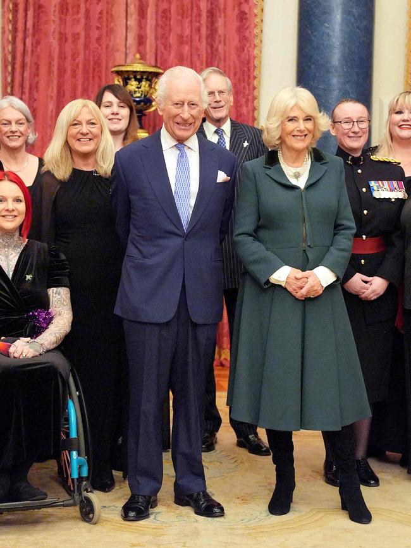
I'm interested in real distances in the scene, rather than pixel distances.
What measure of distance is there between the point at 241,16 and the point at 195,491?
398 centimetres

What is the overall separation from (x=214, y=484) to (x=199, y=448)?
43cm

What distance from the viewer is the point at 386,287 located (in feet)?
12.0

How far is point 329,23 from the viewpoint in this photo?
19.5 feet

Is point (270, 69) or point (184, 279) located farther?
point (270, 69)

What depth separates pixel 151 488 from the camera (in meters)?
3.30

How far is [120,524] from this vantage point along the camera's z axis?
3215 mm

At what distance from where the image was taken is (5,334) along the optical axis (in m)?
3.32

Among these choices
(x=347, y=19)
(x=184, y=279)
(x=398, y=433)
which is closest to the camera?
(x=184, y=279)

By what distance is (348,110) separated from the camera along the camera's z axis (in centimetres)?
370

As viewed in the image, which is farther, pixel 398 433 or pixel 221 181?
pixel 398 433

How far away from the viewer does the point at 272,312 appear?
3.23 metres

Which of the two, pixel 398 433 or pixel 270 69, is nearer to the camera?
pixel 398 433

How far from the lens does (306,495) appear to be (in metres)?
3.55

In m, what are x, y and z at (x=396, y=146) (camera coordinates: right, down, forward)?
(0.87, -0.58, 3.92)

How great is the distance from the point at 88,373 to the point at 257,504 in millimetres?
871

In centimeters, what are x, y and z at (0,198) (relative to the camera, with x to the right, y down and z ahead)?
(-80, -29, 336)

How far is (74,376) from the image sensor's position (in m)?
3.36

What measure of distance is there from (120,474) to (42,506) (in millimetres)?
766

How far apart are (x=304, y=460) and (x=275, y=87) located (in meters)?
3.37

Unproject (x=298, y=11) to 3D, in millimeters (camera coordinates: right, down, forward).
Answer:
(671, -1906, 6246)

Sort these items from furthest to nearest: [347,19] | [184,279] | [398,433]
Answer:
[347,19], [398,433], [184,279]

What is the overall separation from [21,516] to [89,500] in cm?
31
